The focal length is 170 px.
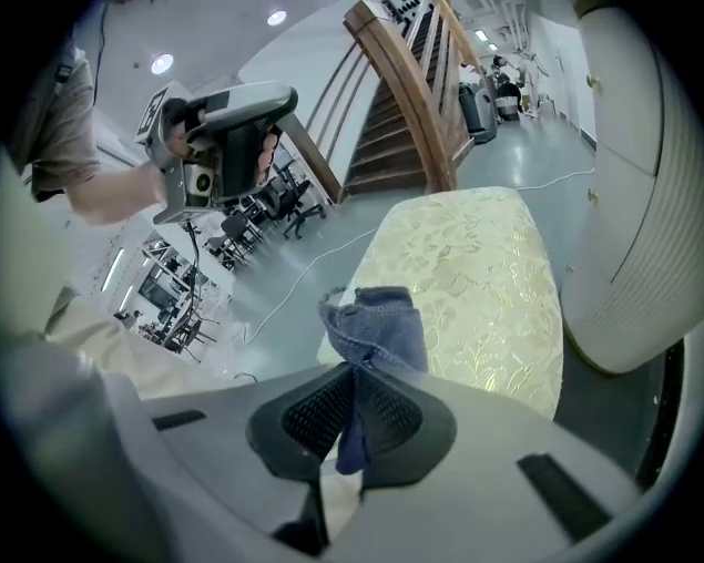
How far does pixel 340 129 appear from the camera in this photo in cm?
162.4

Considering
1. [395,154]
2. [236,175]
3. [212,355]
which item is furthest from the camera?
[212,355]

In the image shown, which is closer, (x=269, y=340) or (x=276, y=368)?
(x=276, y=368)

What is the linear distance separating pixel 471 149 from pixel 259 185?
2.090 meters

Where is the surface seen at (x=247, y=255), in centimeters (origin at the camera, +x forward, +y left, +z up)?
(297.2, 203.3, 50.8)

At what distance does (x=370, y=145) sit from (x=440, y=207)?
193.4cm

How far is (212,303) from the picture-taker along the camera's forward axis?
2636 mm

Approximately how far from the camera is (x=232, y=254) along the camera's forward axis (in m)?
3.360

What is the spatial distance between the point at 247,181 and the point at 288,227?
2109mm

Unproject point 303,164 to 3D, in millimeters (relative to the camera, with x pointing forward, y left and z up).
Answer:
(1739, 591, 1399)

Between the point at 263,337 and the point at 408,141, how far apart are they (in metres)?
2.049

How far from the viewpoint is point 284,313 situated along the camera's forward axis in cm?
107.1

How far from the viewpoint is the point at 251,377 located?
0.835 m

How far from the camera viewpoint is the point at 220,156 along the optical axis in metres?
0.135

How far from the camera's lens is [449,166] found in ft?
2.704

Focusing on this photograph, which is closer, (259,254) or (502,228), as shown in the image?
(502,228)

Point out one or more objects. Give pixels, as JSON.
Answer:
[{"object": "bunched blue cloth", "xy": [378, 321]}]

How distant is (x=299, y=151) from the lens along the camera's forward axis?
1.569 metres
